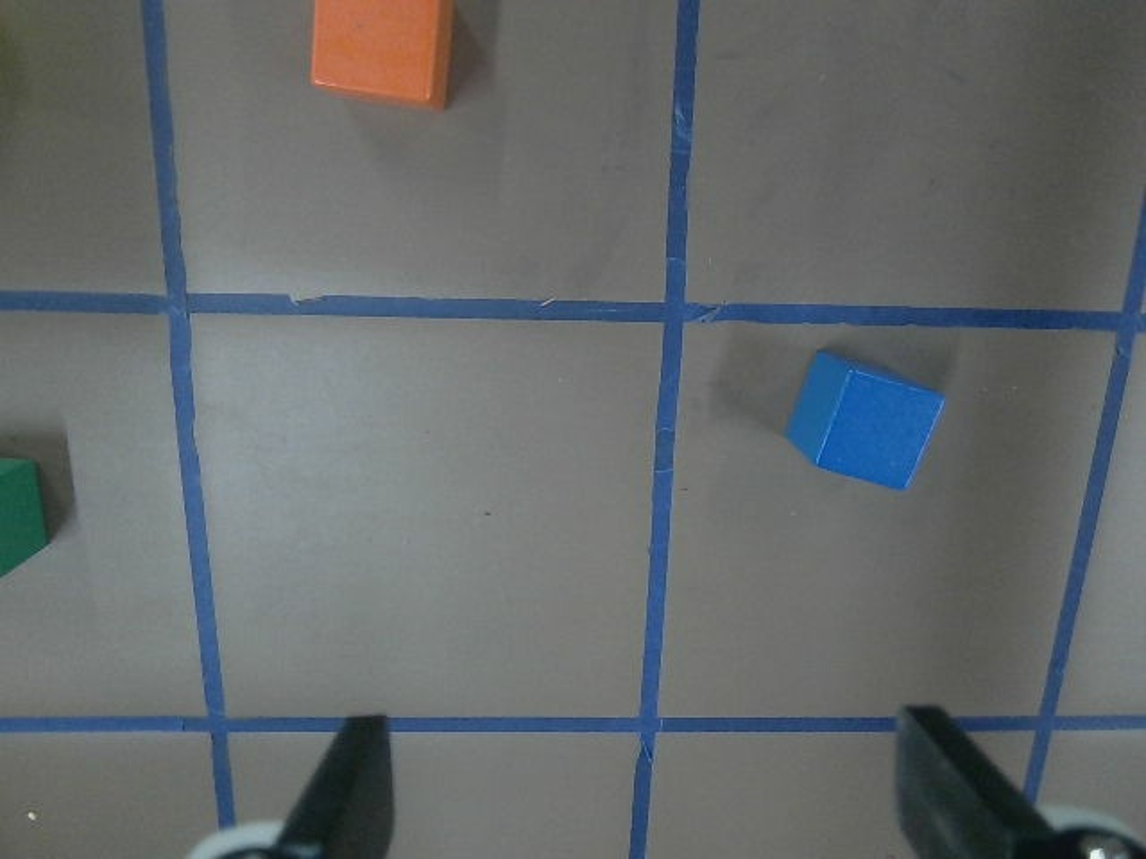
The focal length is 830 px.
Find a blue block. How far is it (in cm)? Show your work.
Position in the image: (865, 421)
Edge pixels: (798, 398), (926, 445)
Size in the image = √((926 - 798)² + (445 - 398)²) = 136 px
Actual size ≈ 6.5 cm
Depth = focal length × actual size / size in the image = 830 × 6.5 / 136 = 39.7 cm
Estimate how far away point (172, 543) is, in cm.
44.3
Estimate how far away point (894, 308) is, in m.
0.42
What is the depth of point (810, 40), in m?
0.39
